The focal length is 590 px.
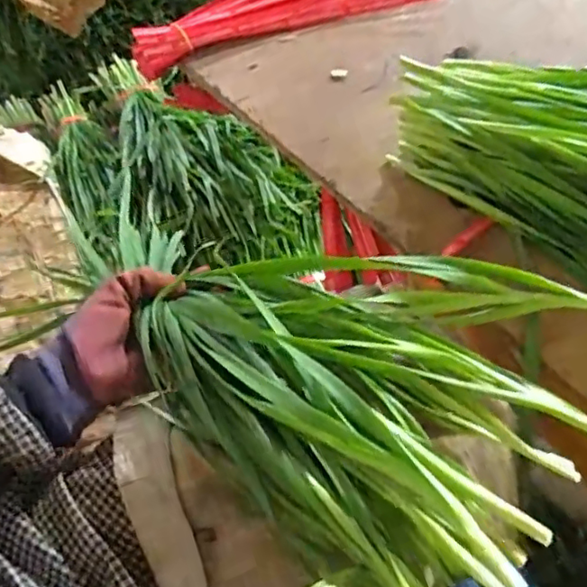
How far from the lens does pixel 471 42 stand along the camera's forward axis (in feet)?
1.944

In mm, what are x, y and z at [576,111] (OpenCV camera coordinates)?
(203, -130, 419)

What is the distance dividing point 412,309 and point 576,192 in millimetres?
153

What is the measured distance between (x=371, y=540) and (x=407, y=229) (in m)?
0.264

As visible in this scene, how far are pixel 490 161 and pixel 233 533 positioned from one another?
0.317m

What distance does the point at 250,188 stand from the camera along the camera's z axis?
2.641 feet

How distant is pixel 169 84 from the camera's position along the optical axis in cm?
63.6

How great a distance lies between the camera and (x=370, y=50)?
23.93 inches

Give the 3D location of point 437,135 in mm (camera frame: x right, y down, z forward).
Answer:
(110, -120, 448)

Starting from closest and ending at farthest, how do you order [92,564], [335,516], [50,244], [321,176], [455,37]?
[335,516] < [92,564] < [321,176] < [455,37] < [50,244]

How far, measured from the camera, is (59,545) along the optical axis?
0.374 m

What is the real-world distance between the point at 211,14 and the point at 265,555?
53.3 cm

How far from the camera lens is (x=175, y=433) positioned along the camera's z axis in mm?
383

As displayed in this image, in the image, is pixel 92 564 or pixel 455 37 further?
pixel 455 37

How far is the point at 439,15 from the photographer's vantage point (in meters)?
0.623

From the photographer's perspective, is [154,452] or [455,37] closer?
[154,452]

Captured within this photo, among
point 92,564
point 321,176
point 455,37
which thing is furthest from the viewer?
point 455,37

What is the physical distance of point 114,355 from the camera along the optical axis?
0.419 metres

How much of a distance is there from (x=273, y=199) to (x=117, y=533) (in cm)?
51.7

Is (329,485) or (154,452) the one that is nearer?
(329,485)

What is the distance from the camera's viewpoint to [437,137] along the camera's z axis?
449 millimetres

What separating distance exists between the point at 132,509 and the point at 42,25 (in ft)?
3.331

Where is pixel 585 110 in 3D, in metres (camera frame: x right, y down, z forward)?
(0.210, -0.131, 0.419)
